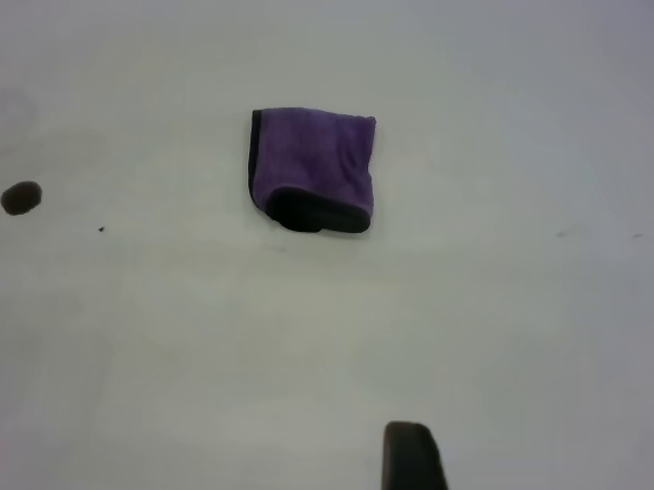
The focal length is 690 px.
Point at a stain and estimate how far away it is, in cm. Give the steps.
Location: (20, 199)
Edge pixels: (2, 207), (40, 188)
Span in the image = √((40 - 2)² + (207 - 188)²) = 42 px
Physical span ≈ 3.5 cm
Depth = focal length × physical span / span in the image = 690 × 3.5 / 42 = 57.5 cm
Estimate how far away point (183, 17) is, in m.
0.711
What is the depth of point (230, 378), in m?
0.504
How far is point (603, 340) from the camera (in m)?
0.510
